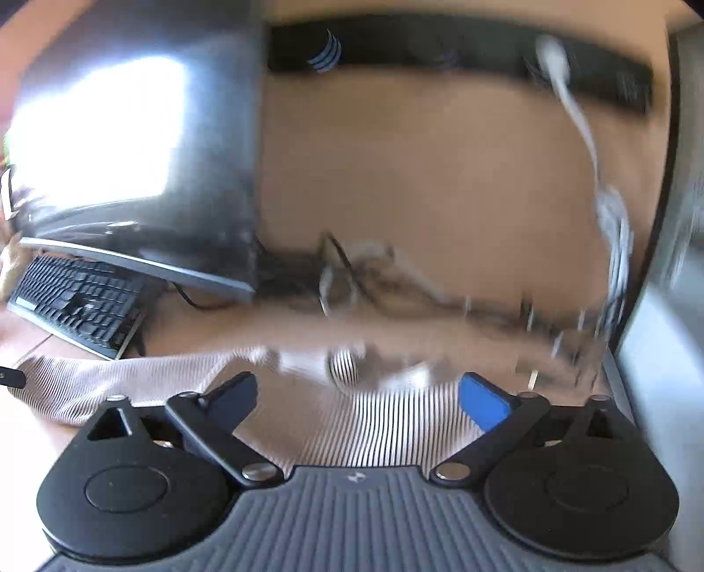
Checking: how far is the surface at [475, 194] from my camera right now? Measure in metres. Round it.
0.34 metres
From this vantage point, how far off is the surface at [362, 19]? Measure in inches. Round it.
10 inches
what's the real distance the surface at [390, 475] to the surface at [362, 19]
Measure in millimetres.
376 millimetres
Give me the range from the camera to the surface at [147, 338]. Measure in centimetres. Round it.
31 centimetres
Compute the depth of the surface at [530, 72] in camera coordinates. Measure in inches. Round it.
10 inches
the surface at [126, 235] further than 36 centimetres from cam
No
